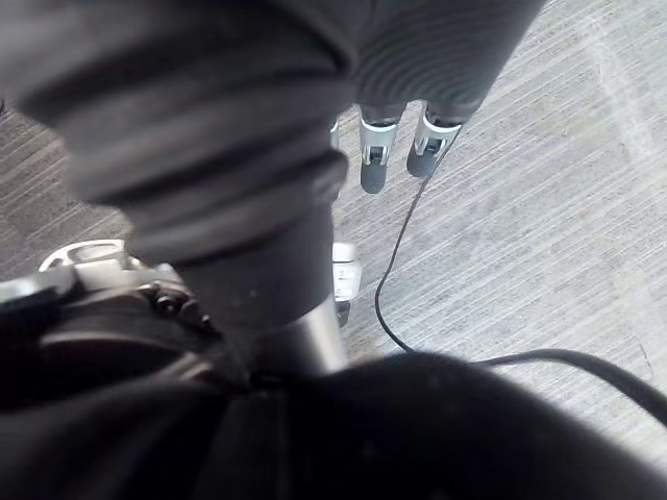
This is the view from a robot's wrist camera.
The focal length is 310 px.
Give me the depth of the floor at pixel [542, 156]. 647 mm
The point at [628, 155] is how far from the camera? 652 mm
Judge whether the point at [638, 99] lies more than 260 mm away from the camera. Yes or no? yes
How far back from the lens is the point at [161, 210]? 53 mm
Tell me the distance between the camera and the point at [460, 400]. 60 mm
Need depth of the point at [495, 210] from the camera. 659 mm
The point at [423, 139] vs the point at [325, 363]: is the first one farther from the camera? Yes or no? yes
